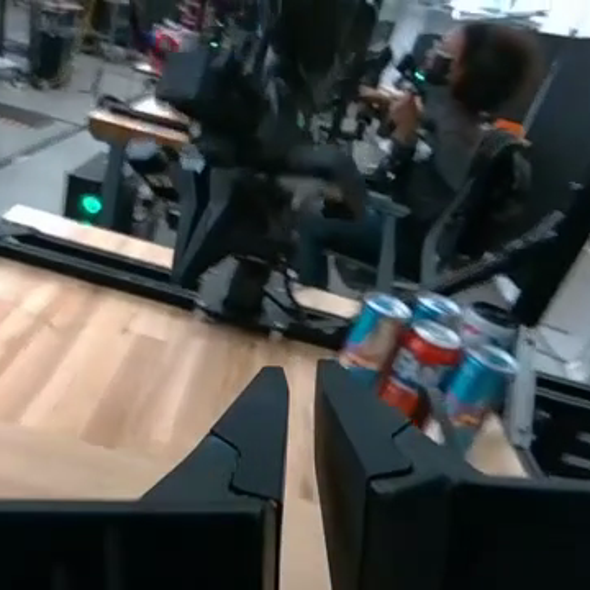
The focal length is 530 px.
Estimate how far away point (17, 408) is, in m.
0.504
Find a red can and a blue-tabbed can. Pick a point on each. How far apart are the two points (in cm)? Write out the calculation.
Red can: pixel (425, 359), depth ≈ 57.1 cm
Blue-tabbed can: pixel (476, 385), depth ≈ 54.3 cm
Difference across the image ≈ 4.9 cm
Depth difference = 57.1 - 54.3 = 2.8 cm
Straight-line distance = sqrt(difference across the image^2 + depth difference^2) = sqrt(4.9^2 + 2.8^2) = 5.6 cm
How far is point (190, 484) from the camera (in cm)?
6.1
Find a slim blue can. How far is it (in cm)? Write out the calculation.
Position in the image: (385, 313)
Edge pixels: (352, 326), (393, 347)
Apparent size = sqrt((393 - 352)^2 + (347 - 326)^2) = 46 px
Actual size ≈ 5.0 cm
Depth = focal length * actual size / apparent size = 530 * 5.0 / 46 = 57.6 cm
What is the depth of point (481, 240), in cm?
216.0
